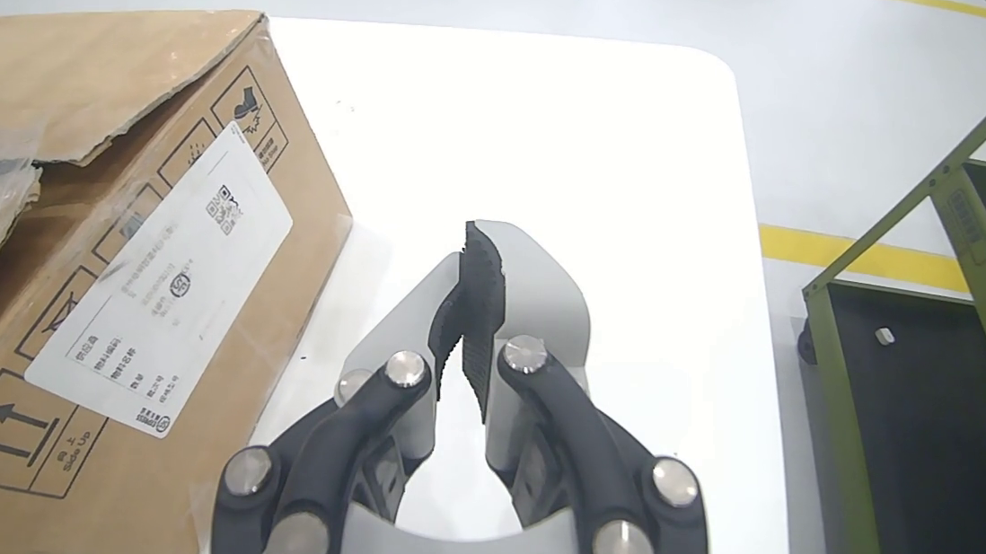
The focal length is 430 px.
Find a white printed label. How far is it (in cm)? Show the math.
Position in the image: (160, 302)
Edge pixels: (90, 408), (270, 181)
Apparent size = sqrt((270 - 90)^2 + (408 - 181)^2) = 290 px
Physical size ≈ 12.8 cm
Distance from the camera = focal length * physical size / apparent size = 430 * 12.8 / 290 = 19.0 cm
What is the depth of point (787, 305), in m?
0.932
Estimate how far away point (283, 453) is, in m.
0.075
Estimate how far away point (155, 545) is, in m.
0.187
